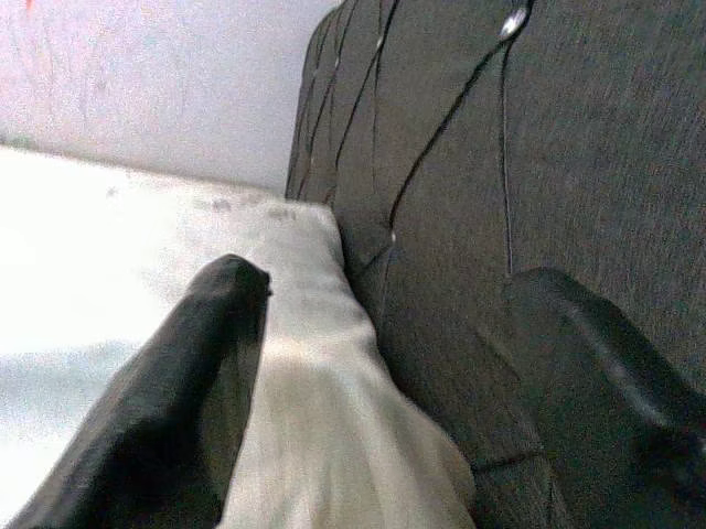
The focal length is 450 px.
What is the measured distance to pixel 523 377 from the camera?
0.297ft

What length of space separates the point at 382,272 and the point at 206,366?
34.7cm

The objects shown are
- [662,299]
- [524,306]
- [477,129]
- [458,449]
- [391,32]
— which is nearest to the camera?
[524,306]

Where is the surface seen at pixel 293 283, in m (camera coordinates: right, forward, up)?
(-0.039, 0.301, -0.017)

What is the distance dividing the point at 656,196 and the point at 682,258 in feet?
0.078

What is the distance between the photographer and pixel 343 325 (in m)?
0.270

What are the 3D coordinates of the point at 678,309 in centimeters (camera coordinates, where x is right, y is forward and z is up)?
(10.0, 13.9, -1.6)

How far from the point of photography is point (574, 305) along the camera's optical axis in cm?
7.7

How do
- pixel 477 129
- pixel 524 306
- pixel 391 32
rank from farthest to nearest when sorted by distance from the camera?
1. pixel 391 32
2. pixel 477 129
3. pixel 524 306

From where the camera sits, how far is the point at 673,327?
139 millimetres

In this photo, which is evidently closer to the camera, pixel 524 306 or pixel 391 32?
pixel 524 306

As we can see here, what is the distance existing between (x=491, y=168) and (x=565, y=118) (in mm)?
57

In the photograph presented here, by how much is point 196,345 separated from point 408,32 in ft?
1.448

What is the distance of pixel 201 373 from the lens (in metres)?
0.062

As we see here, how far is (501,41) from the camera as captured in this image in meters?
0.264

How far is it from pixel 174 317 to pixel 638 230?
15.5cm

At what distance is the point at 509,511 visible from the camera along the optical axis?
0.653 ft

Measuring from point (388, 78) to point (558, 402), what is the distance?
0.449 metres

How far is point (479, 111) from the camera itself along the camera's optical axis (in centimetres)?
27.6

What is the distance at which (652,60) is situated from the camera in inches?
6.41

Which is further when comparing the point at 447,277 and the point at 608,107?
the point at 447,277

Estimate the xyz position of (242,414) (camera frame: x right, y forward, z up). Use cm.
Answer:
(-1.9, 7.8, -2.7)
